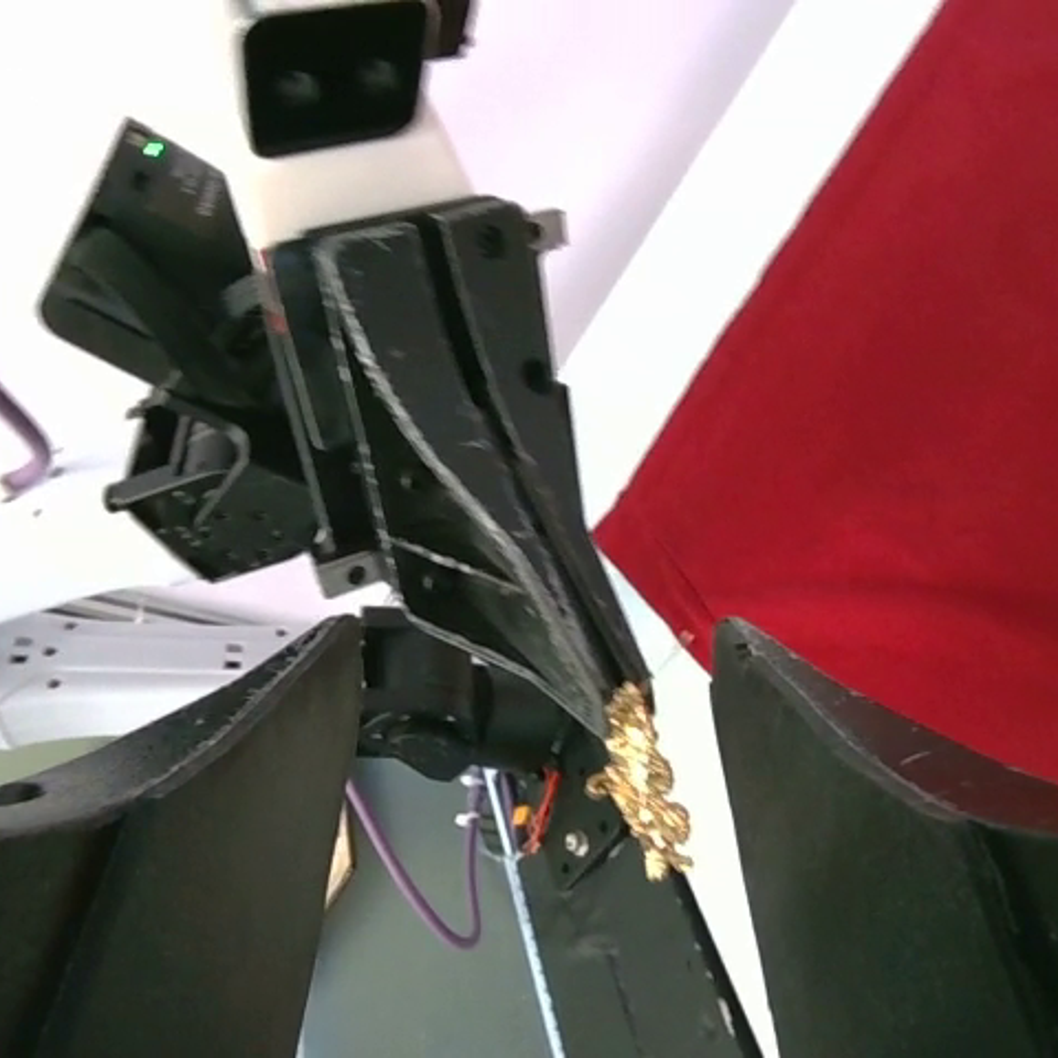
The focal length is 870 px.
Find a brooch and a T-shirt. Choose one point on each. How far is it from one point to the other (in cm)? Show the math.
Brooch: pixel (640, 772), depth ≈ 17.3 cm
T-shirt: pixel (973, 397), depth ≈ 37.9 cm
Difference in the image plane ≈ 20.3 cm
Depth difference = 37.9 − 17.3 = 20.6 cm
Distance = √(difference in the image plane² + depth difference²) = √(20.3² + 20.6²) = 28.9 cm
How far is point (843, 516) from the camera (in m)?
0.42
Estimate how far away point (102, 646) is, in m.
0.45
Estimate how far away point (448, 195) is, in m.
0.22
